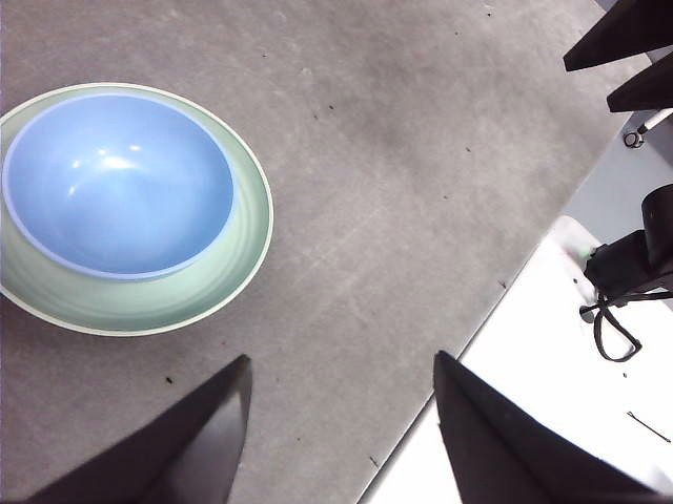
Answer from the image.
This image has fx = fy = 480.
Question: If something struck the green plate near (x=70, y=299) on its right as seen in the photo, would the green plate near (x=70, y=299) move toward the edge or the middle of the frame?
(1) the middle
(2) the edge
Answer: 2

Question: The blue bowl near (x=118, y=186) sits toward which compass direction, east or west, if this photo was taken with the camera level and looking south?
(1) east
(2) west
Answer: 1

